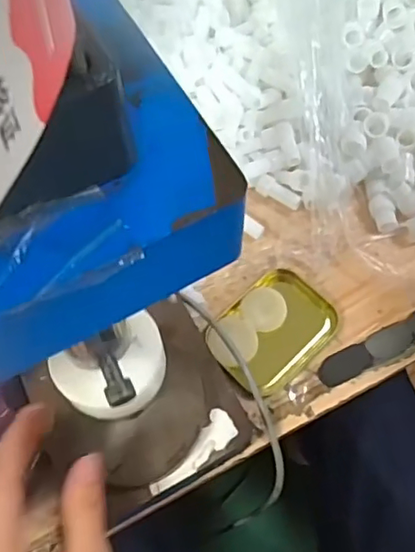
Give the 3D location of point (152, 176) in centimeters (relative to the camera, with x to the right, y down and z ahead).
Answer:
(-1.2, -2.2, 12.2)

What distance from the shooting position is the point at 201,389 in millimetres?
364

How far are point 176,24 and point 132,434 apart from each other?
0.361 meters

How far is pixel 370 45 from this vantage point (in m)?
0.486

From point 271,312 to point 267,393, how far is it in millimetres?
64

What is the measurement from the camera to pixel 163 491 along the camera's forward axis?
0.351m

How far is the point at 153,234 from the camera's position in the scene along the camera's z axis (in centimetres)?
11.6

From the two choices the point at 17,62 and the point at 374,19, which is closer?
the point at 17,62

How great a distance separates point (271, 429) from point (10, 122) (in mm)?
353

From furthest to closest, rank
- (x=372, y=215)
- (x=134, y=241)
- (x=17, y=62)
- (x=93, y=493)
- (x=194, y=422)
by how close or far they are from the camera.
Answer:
(x=372, y=215) > (x=194, y=422) > (x=93, y=493) > (x=134, y=241) > (x=17, y=62)

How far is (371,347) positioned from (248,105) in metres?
0.233

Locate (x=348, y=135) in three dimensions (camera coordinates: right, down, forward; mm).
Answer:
(119, -119, 457)

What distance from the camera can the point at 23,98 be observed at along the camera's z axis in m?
0.071

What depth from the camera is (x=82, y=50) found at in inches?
3.94

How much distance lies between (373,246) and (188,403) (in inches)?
8.34

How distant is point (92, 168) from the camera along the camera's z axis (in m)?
0.117

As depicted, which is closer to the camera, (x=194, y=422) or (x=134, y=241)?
(x=134, y=241)

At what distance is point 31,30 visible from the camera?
72 mm

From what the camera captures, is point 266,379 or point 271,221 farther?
point 271,221

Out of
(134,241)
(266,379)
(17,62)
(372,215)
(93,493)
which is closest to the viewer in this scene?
(17,62)

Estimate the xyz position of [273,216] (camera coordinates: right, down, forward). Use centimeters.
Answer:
(5.8, -5.2, 47.5)

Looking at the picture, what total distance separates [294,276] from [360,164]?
0.114 m

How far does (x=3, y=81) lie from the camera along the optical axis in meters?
0.066
